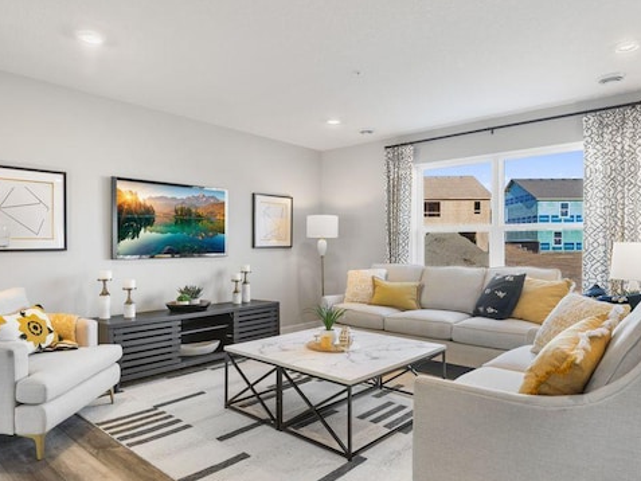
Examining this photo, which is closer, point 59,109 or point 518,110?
point 59,109

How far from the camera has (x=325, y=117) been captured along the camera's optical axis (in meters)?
4.57

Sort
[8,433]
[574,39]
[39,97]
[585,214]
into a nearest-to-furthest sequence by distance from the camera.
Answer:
1. [8,433]
2. [574,39]
3. [39,97]
4. [585,214]

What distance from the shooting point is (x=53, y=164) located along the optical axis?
11.7 feet

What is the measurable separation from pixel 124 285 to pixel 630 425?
3607 millimetres

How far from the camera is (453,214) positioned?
17.3 feet

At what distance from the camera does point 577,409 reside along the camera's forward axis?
1.54 metres

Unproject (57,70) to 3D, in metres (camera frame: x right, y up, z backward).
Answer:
(-2.02, 1.30, -3.28)

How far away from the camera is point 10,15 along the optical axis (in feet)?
8.08

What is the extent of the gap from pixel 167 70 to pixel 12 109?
127 centimetres

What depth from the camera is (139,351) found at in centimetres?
362

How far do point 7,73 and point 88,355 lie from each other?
2.31m

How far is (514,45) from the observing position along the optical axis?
9.74 feet

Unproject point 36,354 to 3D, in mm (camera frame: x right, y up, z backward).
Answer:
(-1852, -741, -2796)

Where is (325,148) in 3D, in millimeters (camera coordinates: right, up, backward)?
(69, 1268, -6060)

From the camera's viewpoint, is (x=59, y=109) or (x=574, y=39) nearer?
(x=574, y=39)

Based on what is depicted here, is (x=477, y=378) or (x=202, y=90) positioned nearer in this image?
(x=477, y=378)

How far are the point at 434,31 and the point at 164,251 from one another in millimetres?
3088

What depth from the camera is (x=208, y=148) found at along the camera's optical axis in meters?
4.78

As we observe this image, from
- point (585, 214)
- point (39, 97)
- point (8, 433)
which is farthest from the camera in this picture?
point (585, 214)

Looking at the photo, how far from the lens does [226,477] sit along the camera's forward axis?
7.10 ft

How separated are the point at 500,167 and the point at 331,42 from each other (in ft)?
9.04

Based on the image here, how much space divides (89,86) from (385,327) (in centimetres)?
342
